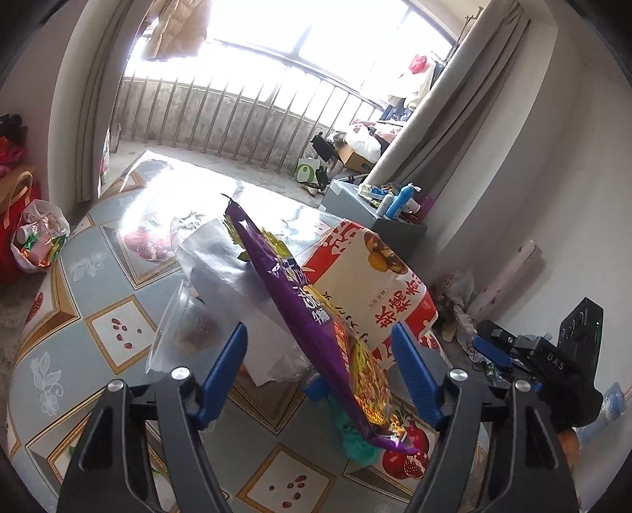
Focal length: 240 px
Is the surface at [279, 103] at a shallower depth than the surface at [238, 193]?
Nope.

What depth would a depth sensor at the camera report for the surface at [514, 354]?
Somewhere near 15.2 cm.

Which one is closer to the lens, the surface at [347, 168] or the surface at [359, 446], in this image?
The surface at [359, 446] is closer.

